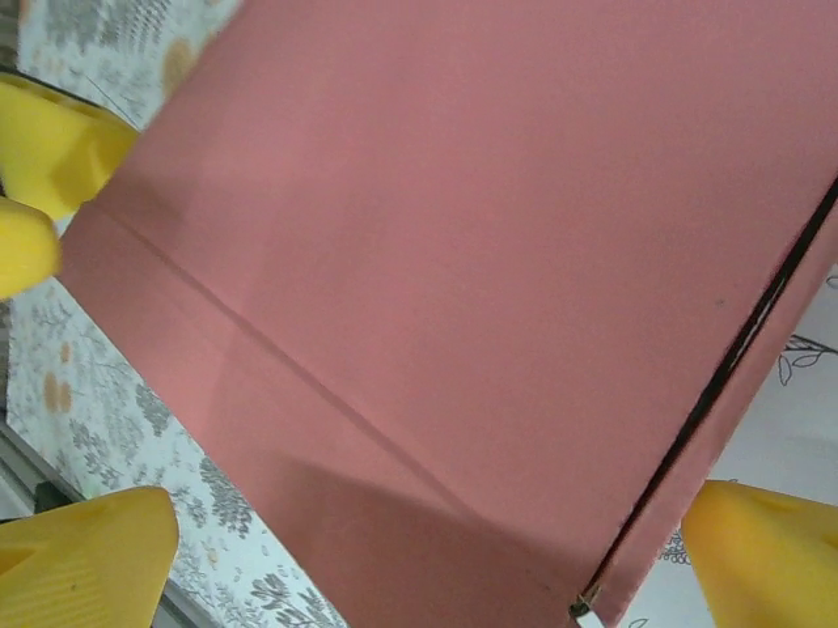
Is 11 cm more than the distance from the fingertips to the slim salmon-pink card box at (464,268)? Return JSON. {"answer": true}
